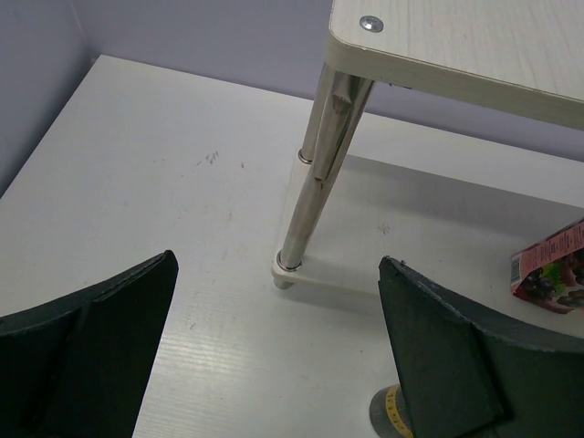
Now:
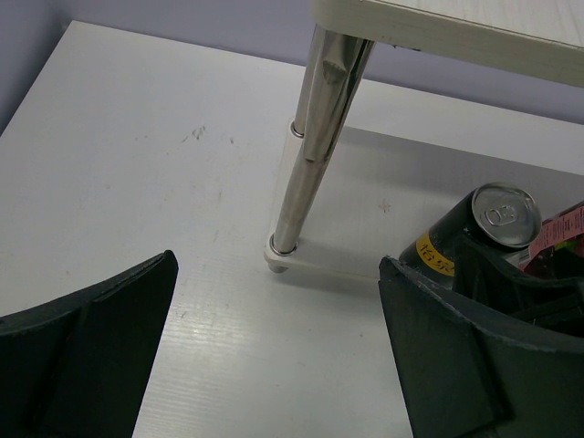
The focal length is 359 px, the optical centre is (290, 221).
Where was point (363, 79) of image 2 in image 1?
[366, 113]
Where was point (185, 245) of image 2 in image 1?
[196, 260]
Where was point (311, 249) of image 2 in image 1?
[315, 266]
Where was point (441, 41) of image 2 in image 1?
[427, 82]
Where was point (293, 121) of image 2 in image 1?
[300, 149]
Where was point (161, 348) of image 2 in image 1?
[170, 356]
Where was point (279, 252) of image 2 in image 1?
[285, 267]
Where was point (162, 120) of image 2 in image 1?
[179, 145]
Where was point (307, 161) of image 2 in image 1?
[315, 179]
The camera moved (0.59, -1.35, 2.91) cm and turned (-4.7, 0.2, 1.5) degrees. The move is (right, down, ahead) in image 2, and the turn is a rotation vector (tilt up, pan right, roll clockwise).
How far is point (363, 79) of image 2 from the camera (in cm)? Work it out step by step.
In image 1: (366, 113)
Lens distortion: small
With the camera's turn undone = (366, 113) rotated by (4.7, -0.2, -1.5) degrees = (364, 78)
Parallax in x = 364 − 363 = 1 px, too small to triangulate
Estimated depth ≈ 59.3 cm
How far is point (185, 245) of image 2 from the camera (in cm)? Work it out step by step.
In image 1: (196, 260)
Lens distortion: small
With the camera's turn undone = (196, 260) rotated by (4.7, -0.2, -1.5) degrees = (196, 233)
Parallax in y = 233 − 245 = -12 px
Pixels from centre = 233 − 221 = 12 px
Depth = (focal length × move down − pixels from centre × move ahead) / parallax = (359 × (-1.35) − 12 × 2.91) / (-12) = (-484.65 − 34.92) / (-12) = -519.57 / (-12) = 43.3 cm
